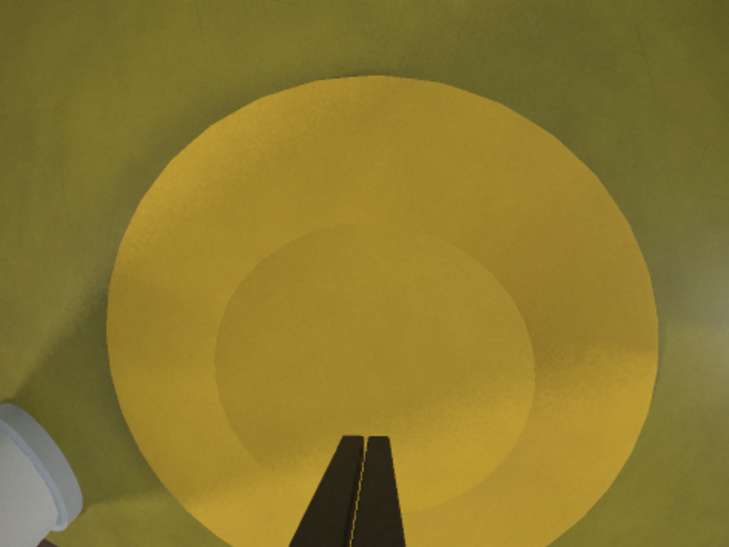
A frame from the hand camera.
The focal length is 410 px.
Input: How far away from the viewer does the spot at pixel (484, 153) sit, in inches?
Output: Approximately 4.6 in.
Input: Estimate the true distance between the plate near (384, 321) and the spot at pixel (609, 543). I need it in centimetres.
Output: Approximately 17.2 cm.
